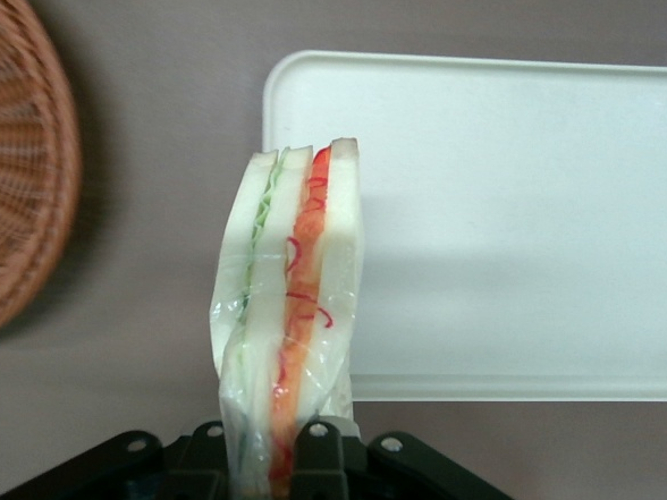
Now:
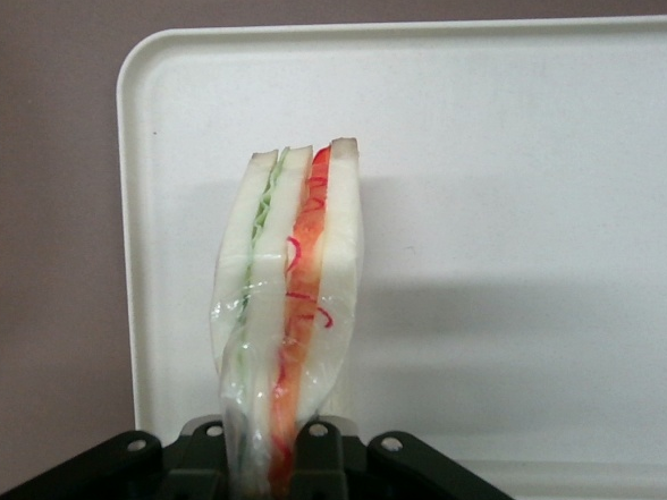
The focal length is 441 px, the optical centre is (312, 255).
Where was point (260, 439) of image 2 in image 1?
moved
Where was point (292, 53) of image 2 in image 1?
[397, 75]
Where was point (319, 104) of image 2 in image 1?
[414, 115]
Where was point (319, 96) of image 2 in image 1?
[414, 109]
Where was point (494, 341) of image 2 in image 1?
[525, 290]
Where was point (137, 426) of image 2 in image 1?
hidden
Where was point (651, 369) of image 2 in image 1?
[627, 309]
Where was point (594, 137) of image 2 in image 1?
[604, 147]
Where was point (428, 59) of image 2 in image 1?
[495, 85]
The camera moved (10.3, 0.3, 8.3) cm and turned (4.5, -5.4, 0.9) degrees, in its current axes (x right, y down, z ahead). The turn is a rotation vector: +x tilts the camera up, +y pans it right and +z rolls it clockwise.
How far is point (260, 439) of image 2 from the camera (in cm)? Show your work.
Match in image 1: it moved, so can't triangulate
Depth ~ 12.2 cm
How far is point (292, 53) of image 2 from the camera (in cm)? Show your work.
Match in image 1: (397, 75)
Lens distortion: small
Without the rotation = (397, 75) rotated by (-4.5, 5.4, -0.9) degrees = (435, 109)
Disparity in x = 435 - 292 = 143 px
Pixels from centre = 435 - 312 = 123 px
Depth = (focal length * move right - pixels from centre * move ahead) / disparity = (441 * 10.3 - 123 * 8.3) / 143 = (4542.3 - 1020.9) / 143 = 3521.4 / 143 = 24.6 cm
